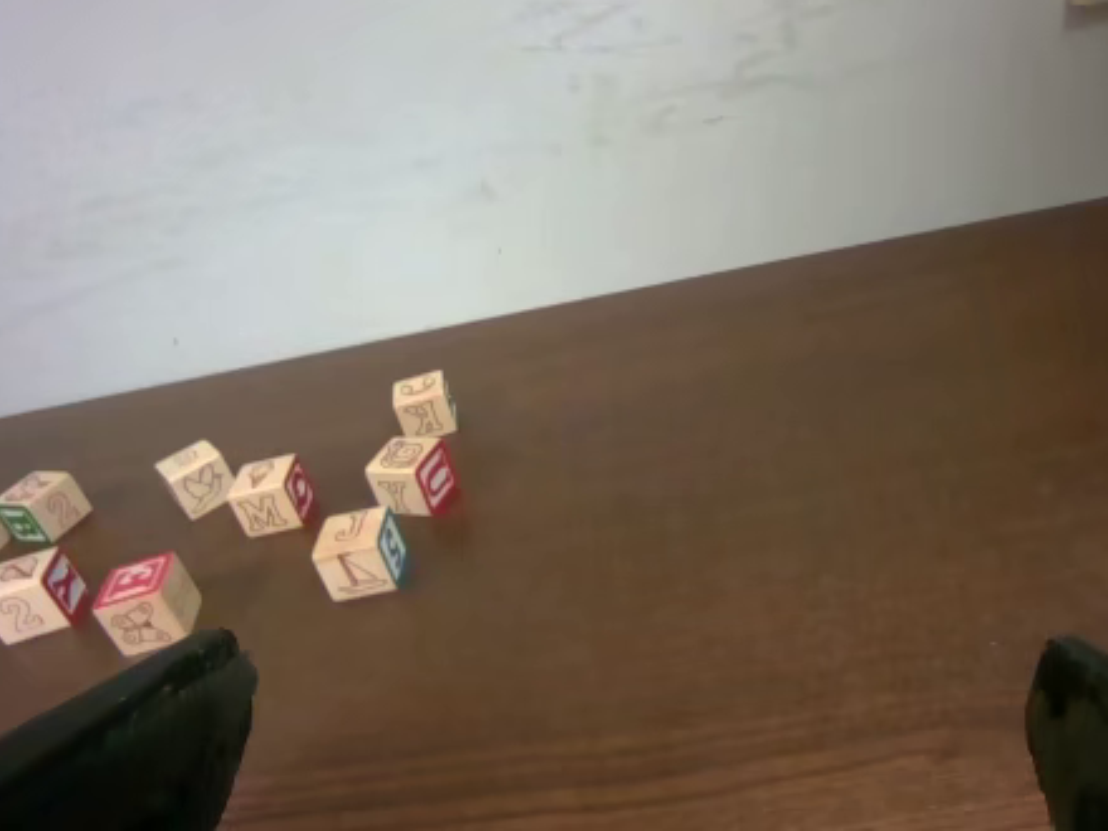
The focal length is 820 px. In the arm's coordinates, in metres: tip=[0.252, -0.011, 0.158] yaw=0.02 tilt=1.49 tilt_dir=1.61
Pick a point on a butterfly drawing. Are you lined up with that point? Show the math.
Butterfly drawing: pixel (142, 630)
Where the gripper would land if lowered straight down: below the picture
Error right in the picture ≈ -0.261 m
Error up in the picture ≈ 0.197 m
Picture right, in the arm's axes = (cos(yaw), sin(yaw)) = (cos(0.02), sin(0.02)) = (1.000, 0.020)
Picture up, in the arm's axes = (-sin(yaw), cos(yaw)) = (-0.020, 1.000)
Move = error right × picture right + error up × picture up = -0.261 × (1.000, 0.020) + 0.197 × (-0.020, 1.000) = (-0.265, 0.192) m
Target = tip + move = (0.252, -0.011) + (-0.265, 0.192) = (-0.013, 0.181) m
Length of the move = √((-0.265)² + 0.192²) = 0.327 m
Lined up (within 0.02 m)? 0.327 ≥ 0.02, so no
